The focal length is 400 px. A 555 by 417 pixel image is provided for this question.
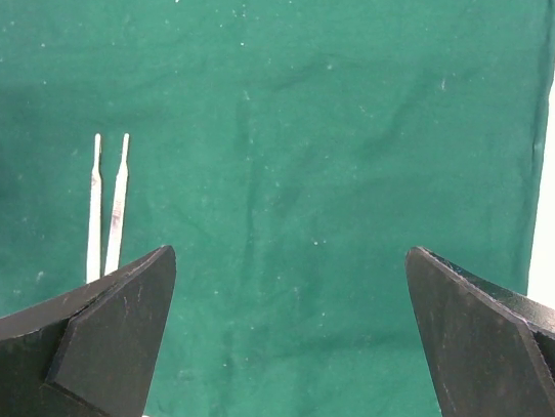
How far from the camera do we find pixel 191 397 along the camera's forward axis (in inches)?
12.55

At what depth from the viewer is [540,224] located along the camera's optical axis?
23.1 cm

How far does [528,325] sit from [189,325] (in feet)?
0.893

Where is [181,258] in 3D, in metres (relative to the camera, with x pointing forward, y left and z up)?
(0.312, 0.073, -0.038)

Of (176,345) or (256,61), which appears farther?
(176,345)

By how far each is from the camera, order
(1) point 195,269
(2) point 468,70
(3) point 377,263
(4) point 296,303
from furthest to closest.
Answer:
(1) point 195,269 > (4) point 296,303 > (3) point 377,263 > (2) point 468,70

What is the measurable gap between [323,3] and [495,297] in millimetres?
225

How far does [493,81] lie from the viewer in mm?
229

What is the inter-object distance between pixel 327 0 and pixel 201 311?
0.772ft

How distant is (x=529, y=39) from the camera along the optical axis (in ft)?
0.722

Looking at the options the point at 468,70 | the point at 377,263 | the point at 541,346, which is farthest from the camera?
the point at 377,263

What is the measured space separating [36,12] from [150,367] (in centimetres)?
32.6

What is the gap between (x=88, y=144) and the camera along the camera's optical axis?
0.325 meters

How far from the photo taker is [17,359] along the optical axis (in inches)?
2.61

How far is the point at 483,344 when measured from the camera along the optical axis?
8.8cm

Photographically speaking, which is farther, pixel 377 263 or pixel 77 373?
pixel 377 263

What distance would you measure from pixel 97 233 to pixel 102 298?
25.8cm

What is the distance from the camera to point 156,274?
130 mm

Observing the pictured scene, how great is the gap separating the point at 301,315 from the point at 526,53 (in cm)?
21.5

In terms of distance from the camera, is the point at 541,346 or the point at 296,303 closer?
the point at 541,346

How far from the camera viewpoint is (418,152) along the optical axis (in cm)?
24.7

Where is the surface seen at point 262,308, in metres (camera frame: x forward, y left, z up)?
(0.292, 0.011, -0.072)

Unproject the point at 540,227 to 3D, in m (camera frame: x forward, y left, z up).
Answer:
(0.231, -0.156, -0.012)
